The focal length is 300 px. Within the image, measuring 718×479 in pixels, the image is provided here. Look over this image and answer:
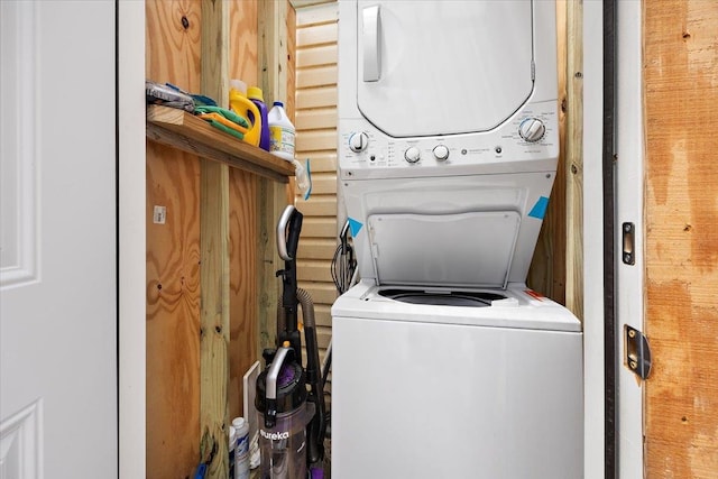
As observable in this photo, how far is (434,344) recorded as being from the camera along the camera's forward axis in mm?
891

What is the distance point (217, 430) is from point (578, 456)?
132 centimetres

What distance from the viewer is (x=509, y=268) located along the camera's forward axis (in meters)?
1.25

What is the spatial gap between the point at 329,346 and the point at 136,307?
1.26m

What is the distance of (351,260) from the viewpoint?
72.2 inches

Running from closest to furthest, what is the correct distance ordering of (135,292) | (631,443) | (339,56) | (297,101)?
(631,443), (135,292), (339,56), (297,101)

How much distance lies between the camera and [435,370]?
0.89m

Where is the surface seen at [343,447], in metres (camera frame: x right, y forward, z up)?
(-0.05, 0.96, -0.67)

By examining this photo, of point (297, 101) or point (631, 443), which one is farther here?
point (297, 101)

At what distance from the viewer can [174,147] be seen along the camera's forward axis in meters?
1.11

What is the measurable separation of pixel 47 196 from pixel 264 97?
1.36m

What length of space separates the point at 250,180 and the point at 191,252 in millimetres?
595

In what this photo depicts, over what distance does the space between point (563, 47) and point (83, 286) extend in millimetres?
1831

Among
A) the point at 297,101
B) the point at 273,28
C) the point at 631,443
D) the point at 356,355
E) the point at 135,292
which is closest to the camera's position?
the point at 631,443

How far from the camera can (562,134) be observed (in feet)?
3.84

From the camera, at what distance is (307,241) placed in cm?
206

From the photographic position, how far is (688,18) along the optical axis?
39 centimetres

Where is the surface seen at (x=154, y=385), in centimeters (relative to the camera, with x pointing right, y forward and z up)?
(-71, 103, -51)

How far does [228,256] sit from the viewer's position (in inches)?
52.7

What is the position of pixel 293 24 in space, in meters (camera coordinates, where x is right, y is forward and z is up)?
(-0.45, 2.06, 1.49)

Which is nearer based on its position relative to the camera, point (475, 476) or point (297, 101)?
point (475, 476)

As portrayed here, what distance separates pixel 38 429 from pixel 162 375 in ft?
1.77

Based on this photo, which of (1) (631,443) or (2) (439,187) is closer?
(1) (631,443)
